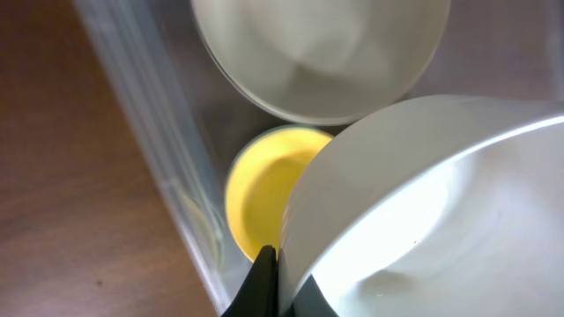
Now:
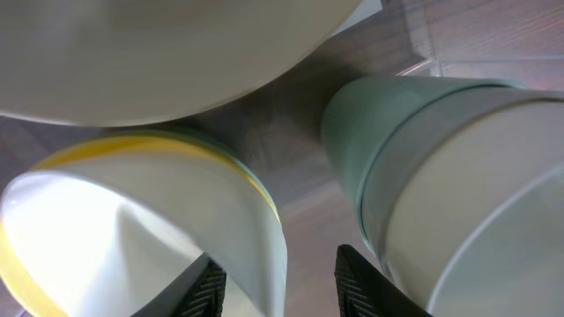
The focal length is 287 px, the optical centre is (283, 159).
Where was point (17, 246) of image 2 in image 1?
[232, 177]
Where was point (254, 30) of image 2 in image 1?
[359, 92]
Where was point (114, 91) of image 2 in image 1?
[303, 107]
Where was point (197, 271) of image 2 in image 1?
on the gripper
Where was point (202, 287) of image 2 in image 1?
on the gripper
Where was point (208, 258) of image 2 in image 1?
on the gripper
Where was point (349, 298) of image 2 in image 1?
on the gripper
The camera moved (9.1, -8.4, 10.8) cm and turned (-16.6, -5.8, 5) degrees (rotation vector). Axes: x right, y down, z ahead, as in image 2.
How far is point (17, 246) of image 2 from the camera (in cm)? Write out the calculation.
Match in image 1: (232, 177)
Lens distortion: small
With the camera's turn undone = (232, 177) rotated by (16.6, 5.8, -5) degrees = (259, 96)
Disparity in x = 259 − 17 = 242 px
Pixels from centre = 259 − 283 = -24 px
Depth = (focal length × move right − pixels from centre × move ahead) ÷ disparity = (287 × 9.1 − (-24) × 10.8) ÷ 242 = (2611.7 − (-259.2)) ÷ 242 = 2870.9 ÷ 242 = 11.9 cm
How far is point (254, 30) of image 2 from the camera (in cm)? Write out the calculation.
Match in image 1: (359, 92)
Lens distortion: small
With the camera's turn undone = (359, 92) rotated by (16.6, 5.8, -5) degrees = (392, -19)
Disparity in x = 392 − 254 = 138 px
Pixels from centre = 392 − 283 = 109 px
Depth = (focal length × move right − pixels from centre × move ahead) ÷ disparity = (287 × 9.1 − 109 × 10.8) ÷ 138 = (2611.7 − 1177.2) ÷ 138 = 1434.5 ÷ 138 = 10.4 cm
